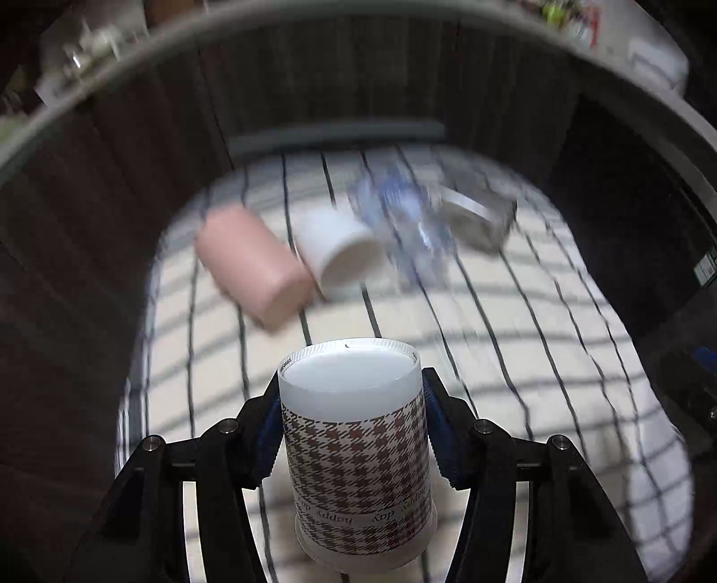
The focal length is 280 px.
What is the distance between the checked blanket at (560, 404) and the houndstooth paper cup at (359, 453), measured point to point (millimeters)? 228 mm
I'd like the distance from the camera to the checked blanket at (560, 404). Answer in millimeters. 191 mm
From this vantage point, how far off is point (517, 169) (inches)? 27.7 in
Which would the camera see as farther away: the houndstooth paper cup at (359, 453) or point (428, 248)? Point (428, 248)
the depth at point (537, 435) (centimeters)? 18.0 cm
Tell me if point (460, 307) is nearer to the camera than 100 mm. No
